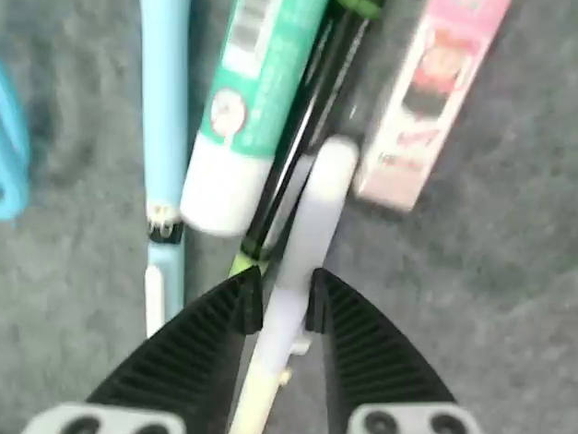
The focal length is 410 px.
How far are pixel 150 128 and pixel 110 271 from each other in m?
0.06

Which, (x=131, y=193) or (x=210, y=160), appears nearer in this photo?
(x=210, y=160)

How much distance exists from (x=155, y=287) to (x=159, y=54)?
0.07 m

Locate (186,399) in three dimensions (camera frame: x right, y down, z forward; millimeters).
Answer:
(-20, 35, 82)

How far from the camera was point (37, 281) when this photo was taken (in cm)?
13.8

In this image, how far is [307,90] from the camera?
0.322 ft

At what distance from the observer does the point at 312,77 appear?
0.10m

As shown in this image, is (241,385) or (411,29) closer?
(411,29)

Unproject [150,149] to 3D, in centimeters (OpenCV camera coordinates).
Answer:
(-3.6, -1.7, 10.8)

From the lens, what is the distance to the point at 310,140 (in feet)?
0.34

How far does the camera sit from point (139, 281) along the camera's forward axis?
0.14 m

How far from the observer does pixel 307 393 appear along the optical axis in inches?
6.09

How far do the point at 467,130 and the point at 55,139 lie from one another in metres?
0.11

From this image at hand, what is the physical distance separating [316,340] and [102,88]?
0.10 meters

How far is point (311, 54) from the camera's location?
0.312ft

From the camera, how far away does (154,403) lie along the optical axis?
0.263 ft

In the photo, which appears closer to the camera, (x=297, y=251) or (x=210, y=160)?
(x=210, y=160)
